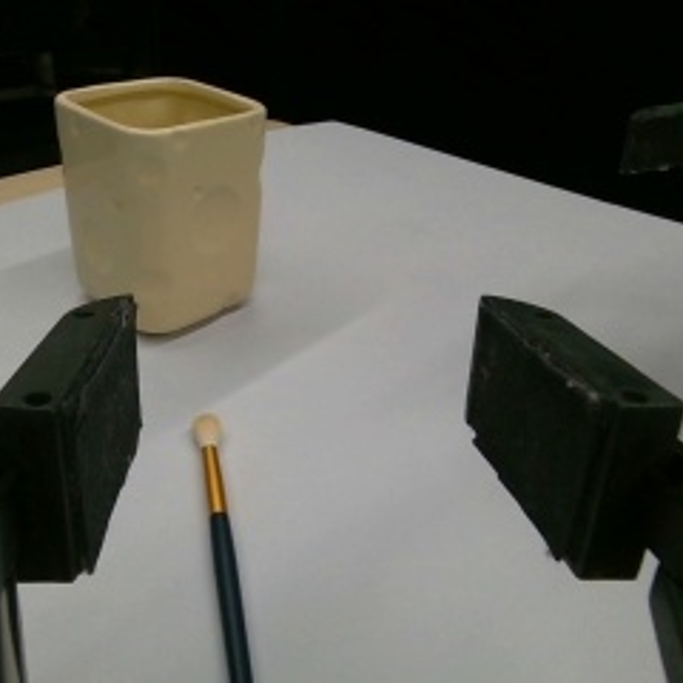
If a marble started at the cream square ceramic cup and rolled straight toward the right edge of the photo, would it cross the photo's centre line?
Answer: yes
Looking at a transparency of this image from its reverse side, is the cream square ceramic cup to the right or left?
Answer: right
